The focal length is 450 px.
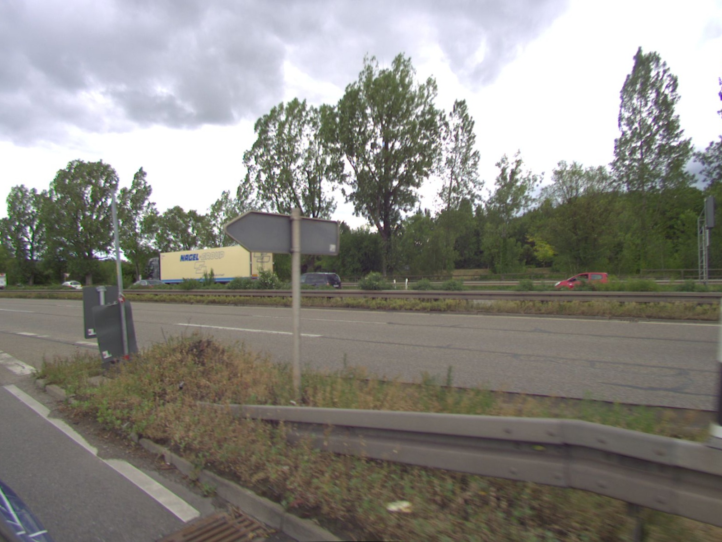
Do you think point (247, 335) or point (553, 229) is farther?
point (553, 229)

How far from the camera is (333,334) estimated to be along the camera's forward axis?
11.4 meters

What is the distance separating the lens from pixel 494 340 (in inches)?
386

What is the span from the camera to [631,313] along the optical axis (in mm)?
13305

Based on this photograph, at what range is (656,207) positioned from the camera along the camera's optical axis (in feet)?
116

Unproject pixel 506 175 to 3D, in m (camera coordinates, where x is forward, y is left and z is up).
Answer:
(43.27, -13.95, 8.87)

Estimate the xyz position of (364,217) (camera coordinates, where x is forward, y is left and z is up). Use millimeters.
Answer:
(48557, -363, 5561)

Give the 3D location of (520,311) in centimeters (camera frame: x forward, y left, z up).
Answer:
(1516, -534, -133)

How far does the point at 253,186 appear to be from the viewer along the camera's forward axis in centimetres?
5295

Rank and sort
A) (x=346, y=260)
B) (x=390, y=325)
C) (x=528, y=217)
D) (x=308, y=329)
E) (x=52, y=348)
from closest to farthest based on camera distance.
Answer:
(x=52, y=348) < (x=308, y=329) < (x=390, y=325) < (x=528, y=217) < (x=346, y=260)

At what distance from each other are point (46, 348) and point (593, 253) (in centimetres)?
3860

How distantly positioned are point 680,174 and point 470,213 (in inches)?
653

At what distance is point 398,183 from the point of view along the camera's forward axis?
45102 millimetres

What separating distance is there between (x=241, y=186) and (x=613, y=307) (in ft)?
179

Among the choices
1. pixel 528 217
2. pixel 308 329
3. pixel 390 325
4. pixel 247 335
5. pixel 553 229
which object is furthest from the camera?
pixel 528 217

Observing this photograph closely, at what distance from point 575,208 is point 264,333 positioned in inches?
1334

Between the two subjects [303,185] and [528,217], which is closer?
[528,217]

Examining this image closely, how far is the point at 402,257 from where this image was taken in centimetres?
4752

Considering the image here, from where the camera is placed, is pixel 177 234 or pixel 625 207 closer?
pixel 625 207

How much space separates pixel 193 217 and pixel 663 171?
202ft

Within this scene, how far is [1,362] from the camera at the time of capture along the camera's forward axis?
27.8 ft

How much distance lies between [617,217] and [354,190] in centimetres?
2550

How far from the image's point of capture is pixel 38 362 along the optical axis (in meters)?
8.35
